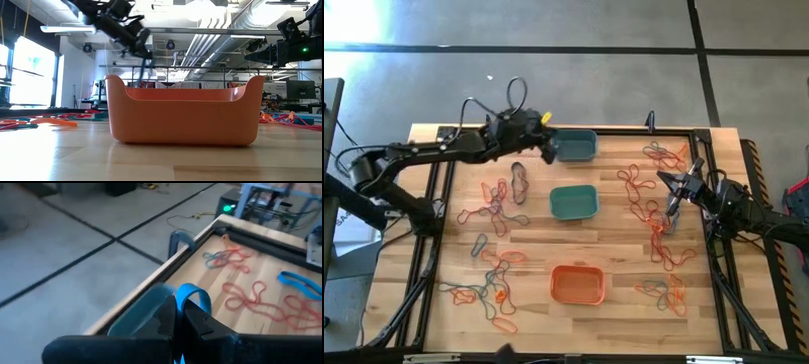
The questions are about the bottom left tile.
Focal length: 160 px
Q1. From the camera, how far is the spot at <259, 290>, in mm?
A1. 399 mm.

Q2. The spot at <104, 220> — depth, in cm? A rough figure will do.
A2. 239 cm.

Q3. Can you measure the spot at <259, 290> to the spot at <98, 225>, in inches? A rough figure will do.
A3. 92 in.

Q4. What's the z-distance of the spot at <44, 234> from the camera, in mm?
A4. 2073 mm.

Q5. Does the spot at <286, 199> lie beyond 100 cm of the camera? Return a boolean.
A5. True

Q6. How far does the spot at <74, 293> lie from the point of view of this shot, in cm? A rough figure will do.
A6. 144 cm.

